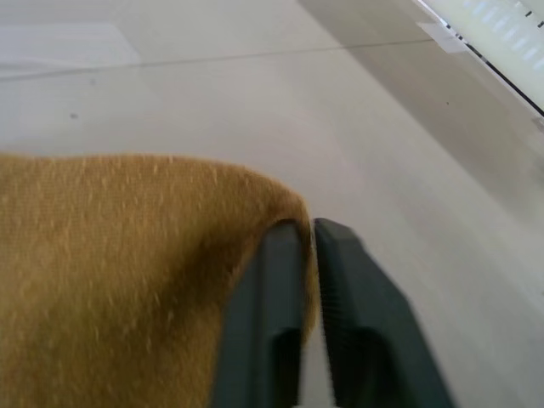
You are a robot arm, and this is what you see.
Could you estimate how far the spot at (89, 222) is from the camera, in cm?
~8.0 centimetres.
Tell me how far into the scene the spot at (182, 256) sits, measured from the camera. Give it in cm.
~8.3 centimetres.
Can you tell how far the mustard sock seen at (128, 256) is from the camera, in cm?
~7.7 centimetres.
